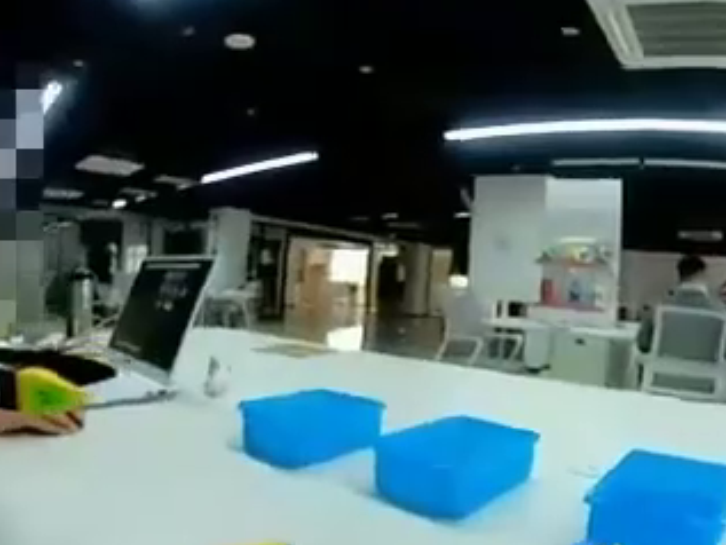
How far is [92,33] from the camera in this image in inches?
112.64

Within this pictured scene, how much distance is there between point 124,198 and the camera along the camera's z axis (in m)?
5.19

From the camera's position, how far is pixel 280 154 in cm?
492.3

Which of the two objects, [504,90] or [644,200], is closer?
[504,90]

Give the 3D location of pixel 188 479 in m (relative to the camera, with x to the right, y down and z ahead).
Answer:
(-0.191, 0.210, 0.453)

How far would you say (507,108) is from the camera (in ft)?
11.99

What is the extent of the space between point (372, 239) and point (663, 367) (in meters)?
3.04

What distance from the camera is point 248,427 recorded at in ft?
1.83

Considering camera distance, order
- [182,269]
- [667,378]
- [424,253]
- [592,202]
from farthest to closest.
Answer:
[424,253], [592,202], [667,378], [182,269]

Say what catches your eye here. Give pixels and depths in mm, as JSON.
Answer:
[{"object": "open laptop", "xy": [163, 317], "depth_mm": 866}]

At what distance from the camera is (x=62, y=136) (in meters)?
4.57

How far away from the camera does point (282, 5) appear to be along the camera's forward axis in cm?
267.3

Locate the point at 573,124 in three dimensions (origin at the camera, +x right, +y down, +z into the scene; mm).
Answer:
(1672, -1255, 3561)

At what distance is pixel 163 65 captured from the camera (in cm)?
343.2

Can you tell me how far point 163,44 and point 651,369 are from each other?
3942 millimetres

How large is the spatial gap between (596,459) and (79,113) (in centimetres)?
518.8

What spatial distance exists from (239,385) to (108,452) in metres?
0.42

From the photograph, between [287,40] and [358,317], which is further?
[358,317]
